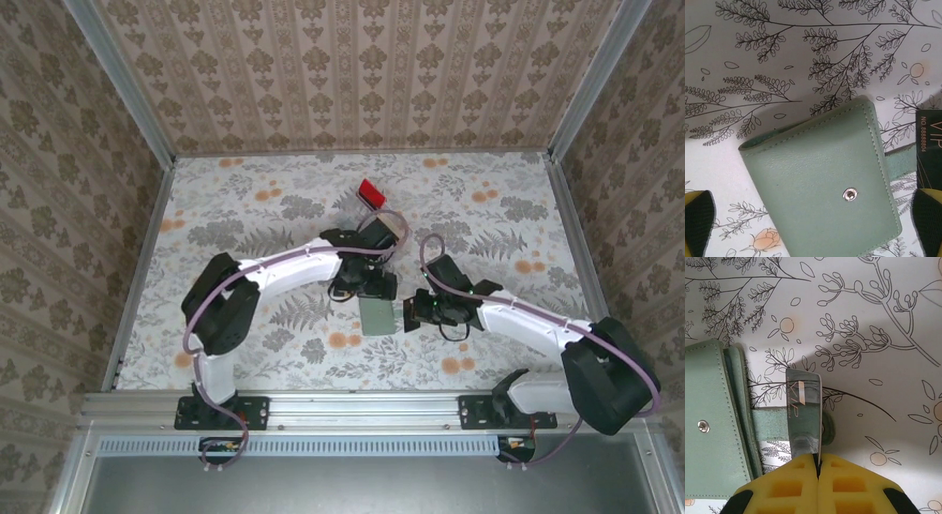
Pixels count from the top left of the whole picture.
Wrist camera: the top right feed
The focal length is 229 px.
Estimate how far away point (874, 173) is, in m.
0.14
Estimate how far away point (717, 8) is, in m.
0.11
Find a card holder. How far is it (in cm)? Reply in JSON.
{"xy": [824, 175], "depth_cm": 12.8}
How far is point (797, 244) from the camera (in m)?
0.14
